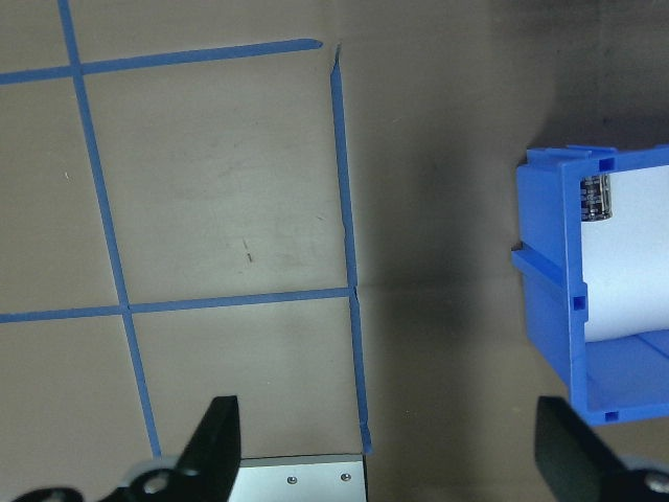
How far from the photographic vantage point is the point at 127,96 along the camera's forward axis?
448mm

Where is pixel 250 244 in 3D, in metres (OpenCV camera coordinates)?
(-0.088, -0.007, 0.479)

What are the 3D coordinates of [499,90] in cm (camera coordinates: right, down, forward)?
(14.4, -14.5, 43.4)

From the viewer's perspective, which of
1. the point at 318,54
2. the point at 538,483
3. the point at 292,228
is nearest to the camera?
the point at 318,54

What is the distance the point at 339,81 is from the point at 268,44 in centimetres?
7.1

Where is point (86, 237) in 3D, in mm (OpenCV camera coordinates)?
(-253, -13, 483)

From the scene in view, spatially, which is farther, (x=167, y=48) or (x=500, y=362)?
(x=500, y=362)

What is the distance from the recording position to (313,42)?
43.0 cm

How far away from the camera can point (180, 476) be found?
105 mm

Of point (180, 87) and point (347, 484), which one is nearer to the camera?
point (180, 87)

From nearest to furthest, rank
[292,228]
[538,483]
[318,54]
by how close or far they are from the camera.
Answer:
[318,54]
[292,228]
[538,483]

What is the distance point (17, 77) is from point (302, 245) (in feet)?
1.006

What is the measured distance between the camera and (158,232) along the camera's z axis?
0.479 metres

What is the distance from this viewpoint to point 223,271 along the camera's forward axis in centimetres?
48.7

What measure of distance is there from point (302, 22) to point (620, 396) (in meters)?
0.409

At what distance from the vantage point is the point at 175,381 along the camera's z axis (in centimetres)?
52.0

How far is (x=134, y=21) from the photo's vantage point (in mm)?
431

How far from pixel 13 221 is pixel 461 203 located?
0.443 metres

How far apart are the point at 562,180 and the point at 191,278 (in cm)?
35.0

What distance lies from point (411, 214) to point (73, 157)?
0.329 m

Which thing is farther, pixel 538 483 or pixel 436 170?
pixel 538 483

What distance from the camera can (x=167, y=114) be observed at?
0.451 meters

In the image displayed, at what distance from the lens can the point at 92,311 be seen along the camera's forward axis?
0.503m
